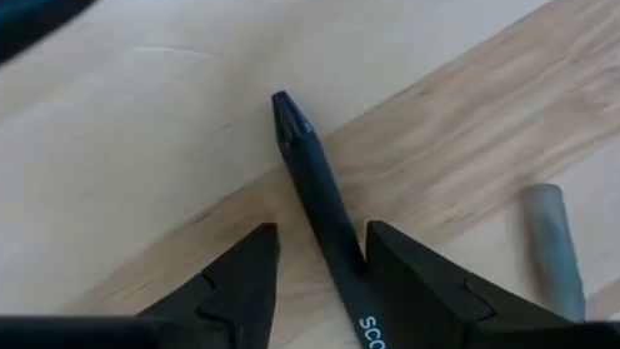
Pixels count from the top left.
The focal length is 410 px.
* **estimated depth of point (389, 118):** 11.0 centimeters
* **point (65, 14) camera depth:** 9.2 centimeters
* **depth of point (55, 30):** 9.2 centimeters
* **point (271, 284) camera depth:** 9.2 centimeters
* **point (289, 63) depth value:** 10.3 centimeters
